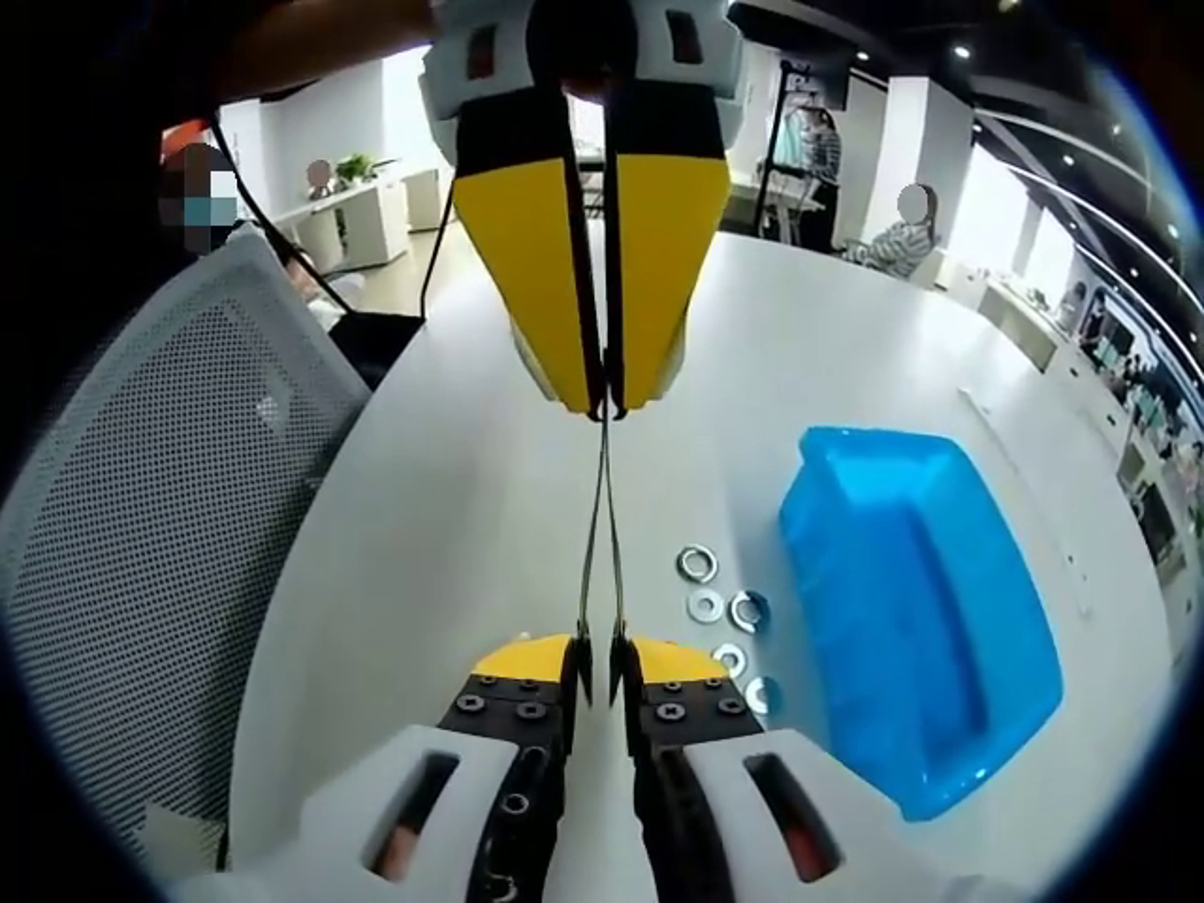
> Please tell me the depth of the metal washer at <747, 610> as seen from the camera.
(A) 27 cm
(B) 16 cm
B
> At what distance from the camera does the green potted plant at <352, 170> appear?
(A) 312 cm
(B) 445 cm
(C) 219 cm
C
